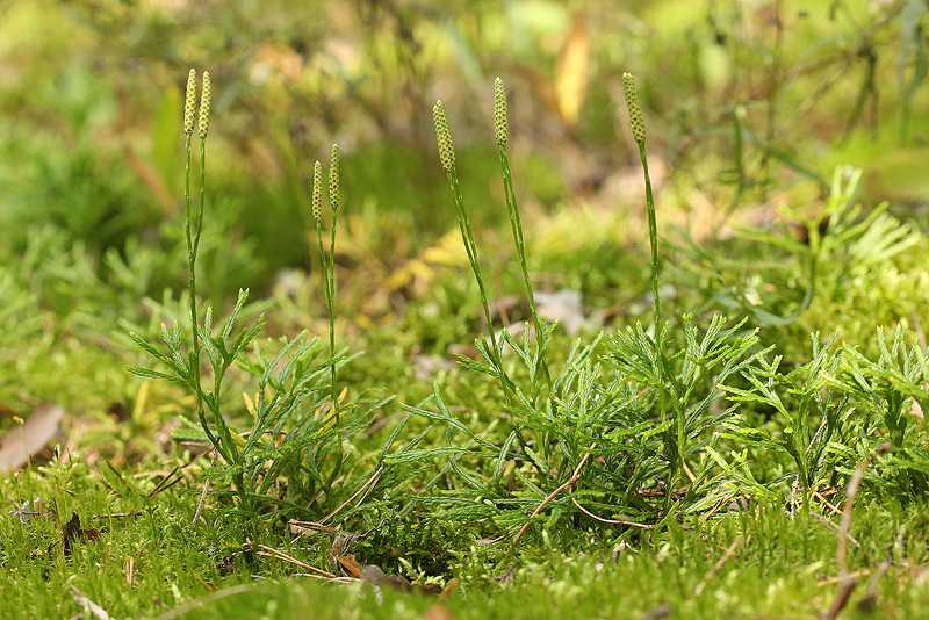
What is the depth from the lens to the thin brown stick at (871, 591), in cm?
71.7
